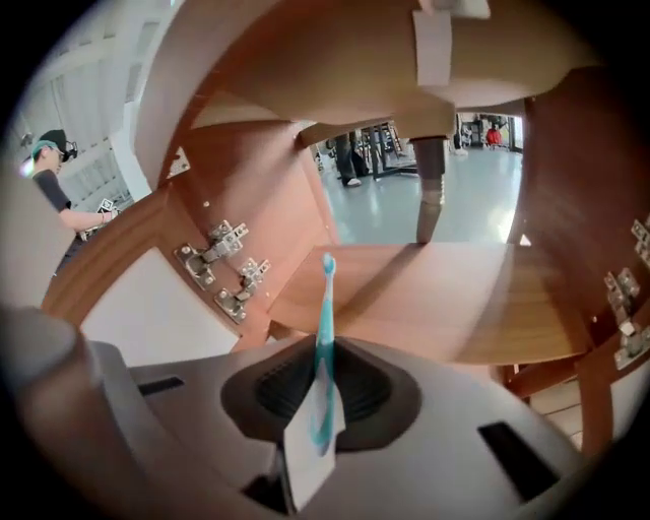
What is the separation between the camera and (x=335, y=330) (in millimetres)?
208

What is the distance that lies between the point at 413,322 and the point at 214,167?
0.36 m

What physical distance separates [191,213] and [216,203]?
0.138 feet

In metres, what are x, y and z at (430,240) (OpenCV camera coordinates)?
(0.203, -0.044, 0.266)

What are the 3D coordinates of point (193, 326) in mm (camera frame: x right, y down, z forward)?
(-169, 81, 150)

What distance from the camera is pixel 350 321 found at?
21.1 cm

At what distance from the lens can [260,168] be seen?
0.818 feet

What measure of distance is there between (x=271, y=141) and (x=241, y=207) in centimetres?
16.8

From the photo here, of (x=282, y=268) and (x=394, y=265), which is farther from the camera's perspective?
(x=282, y=268)

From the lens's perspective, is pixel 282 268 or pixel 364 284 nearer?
pixel 364 284

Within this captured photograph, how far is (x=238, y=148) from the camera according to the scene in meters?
0.20

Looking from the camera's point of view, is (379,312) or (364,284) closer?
(379,312)

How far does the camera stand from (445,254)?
0.24 metres

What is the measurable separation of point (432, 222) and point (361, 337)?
20.5cm

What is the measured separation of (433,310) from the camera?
0.18 m

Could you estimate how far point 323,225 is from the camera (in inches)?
17.54

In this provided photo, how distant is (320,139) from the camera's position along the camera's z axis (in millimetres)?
323
